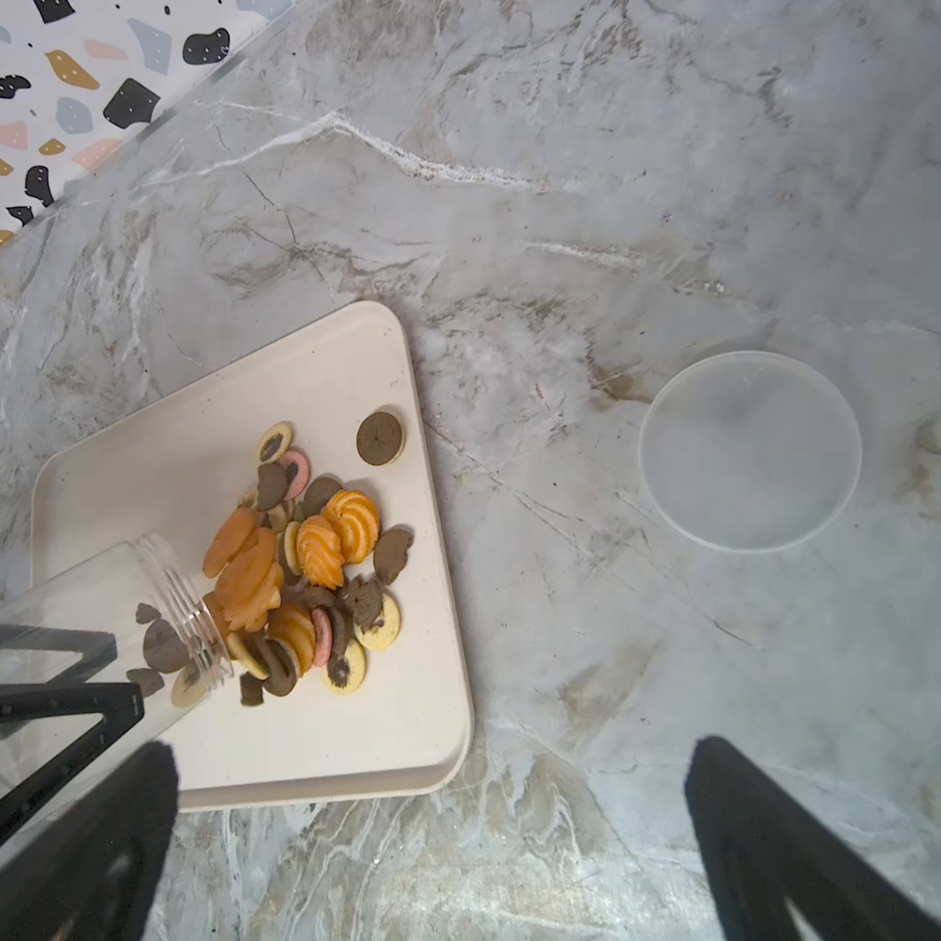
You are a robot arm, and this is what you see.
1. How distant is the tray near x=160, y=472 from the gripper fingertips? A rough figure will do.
38 cm
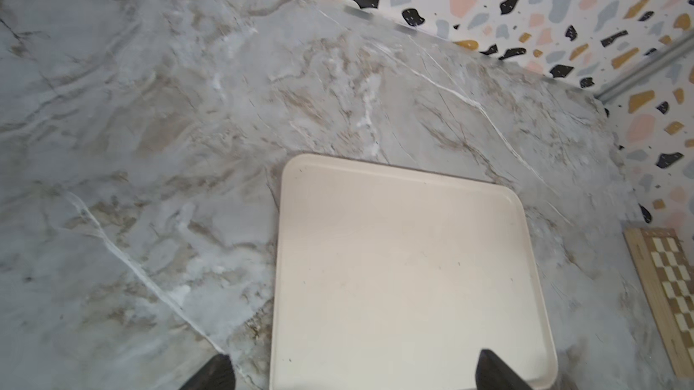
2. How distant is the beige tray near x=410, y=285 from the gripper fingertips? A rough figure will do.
27 cm
